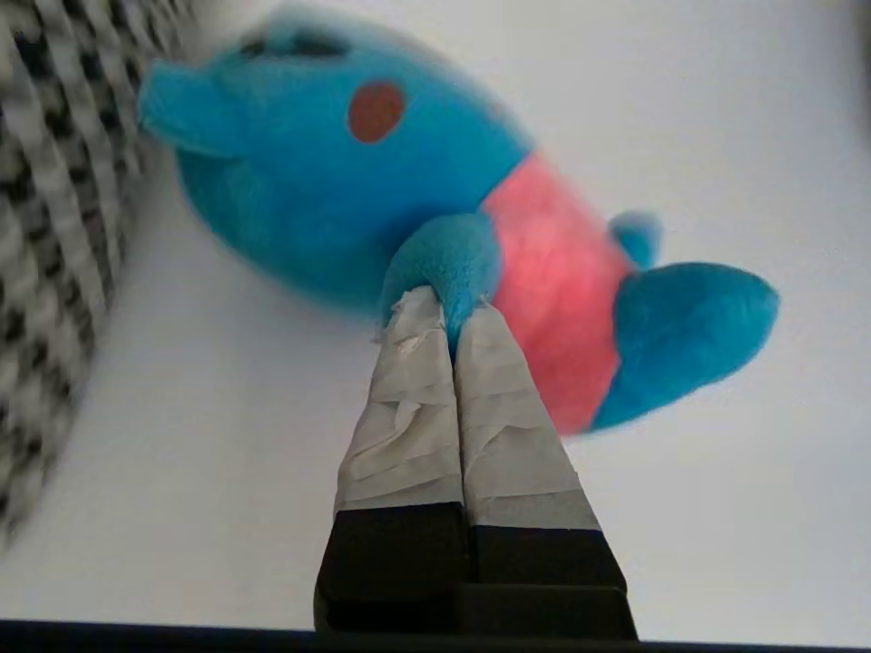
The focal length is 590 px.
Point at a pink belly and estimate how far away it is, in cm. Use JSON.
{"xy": [565, 266], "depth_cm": 15.4}
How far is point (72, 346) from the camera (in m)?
0.20
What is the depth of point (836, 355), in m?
0.30
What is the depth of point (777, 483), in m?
0.27
